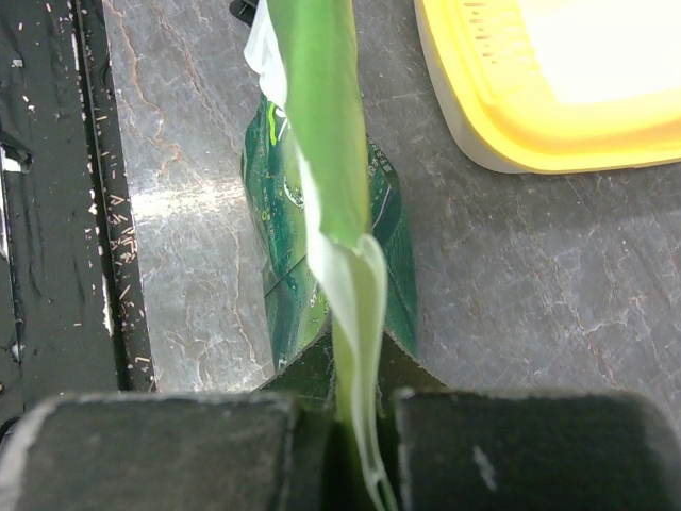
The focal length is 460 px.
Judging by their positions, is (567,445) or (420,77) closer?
(567,445)

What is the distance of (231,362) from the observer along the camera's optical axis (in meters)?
0.345

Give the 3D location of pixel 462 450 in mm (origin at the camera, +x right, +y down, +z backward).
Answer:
(8, 13, -31)

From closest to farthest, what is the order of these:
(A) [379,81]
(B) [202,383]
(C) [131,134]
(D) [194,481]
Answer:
(D) [194,481] < (B) [202,383] < (C) [131,134] < (A) [379,81]

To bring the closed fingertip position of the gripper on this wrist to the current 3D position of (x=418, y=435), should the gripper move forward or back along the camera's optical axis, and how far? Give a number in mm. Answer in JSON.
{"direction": "back", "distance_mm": 117}

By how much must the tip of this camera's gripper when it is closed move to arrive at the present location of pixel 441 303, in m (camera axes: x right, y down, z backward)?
(0.078, 0.022, -0.224)

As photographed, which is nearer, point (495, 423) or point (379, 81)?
point (495, 423)

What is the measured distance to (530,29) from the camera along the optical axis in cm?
33.2

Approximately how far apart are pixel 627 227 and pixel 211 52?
1.306 feet

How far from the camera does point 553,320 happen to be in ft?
1.257

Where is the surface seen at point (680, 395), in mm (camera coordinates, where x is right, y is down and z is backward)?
(300, 123, -386)

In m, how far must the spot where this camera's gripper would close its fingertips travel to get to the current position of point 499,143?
0.214

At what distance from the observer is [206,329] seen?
34.8 cm

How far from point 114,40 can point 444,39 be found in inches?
10.35

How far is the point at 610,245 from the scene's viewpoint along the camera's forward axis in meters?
0.402

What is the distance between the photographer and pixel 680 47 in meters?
0.331

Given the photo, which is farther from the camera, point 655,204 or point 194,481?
point 655,204

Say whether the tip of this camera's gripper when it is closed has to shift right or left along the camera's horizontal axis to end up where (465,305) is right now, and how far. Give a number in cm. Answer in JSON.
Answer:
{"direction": "right", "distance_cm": 9.9}

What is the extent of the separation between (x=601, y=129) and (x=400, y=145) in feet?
0.508

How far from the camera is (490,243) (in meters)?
0.387

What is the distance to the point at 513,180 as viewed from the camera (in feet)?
1.313

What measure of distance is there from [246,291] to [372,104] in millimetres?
190

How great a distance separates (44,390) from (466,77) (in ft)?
1.196

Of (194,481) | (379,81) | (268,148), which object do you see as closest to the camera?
(194,481)

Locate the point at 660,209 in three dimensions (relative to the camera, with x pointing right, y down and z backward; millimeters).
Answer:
(302, -44, -415)

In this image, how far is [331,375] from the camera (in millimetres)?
88

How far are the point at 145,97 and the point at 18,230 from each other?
0.137 metres
